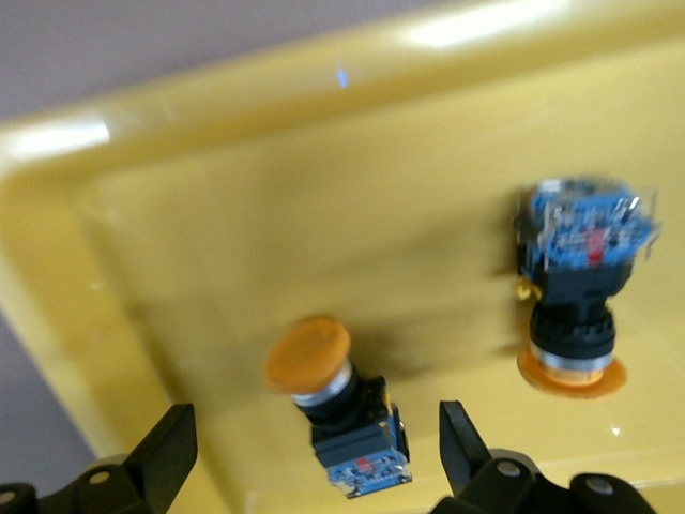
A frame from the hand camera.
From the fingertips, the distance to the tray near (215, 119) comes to 11.3 centimetres.
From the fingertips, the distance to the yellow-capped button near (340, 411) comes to 1.0 centimetres.
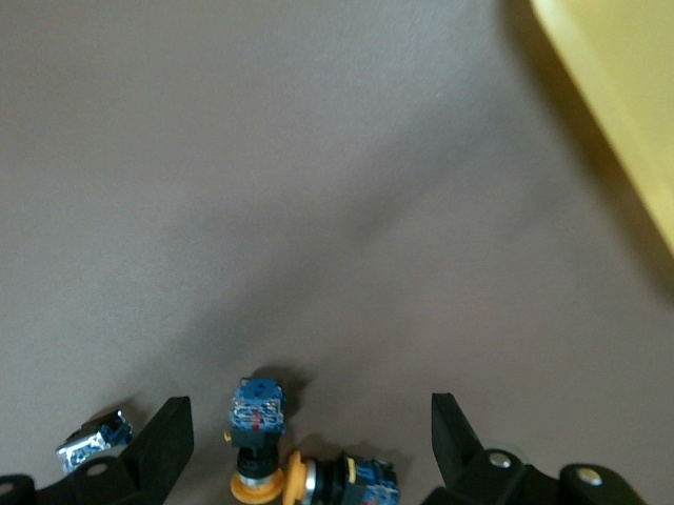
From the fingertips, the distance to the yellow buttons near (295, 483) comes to 15.7 centimetres.
